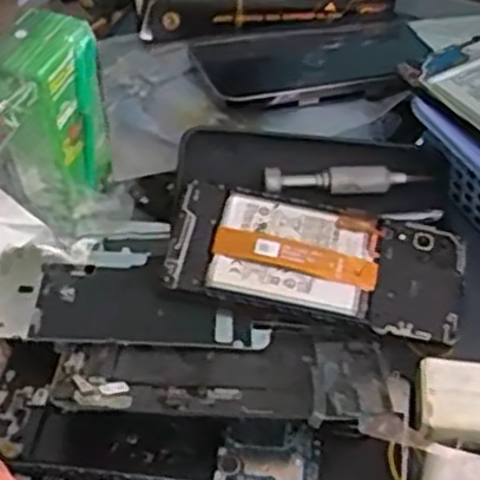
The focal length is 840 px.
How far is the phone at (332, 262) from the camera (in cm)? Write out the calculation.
Opposite edges: (170, 237), (465, 295)
True size parallel to the image plane: about 16.2 cm
Size in pixels = sqrt((465 - 170)^2 + (295 - 237)^2) = 301 px
Distance = focal length * true size / size in pixels = 840 * 16.2 / 301 = 45.2 cm
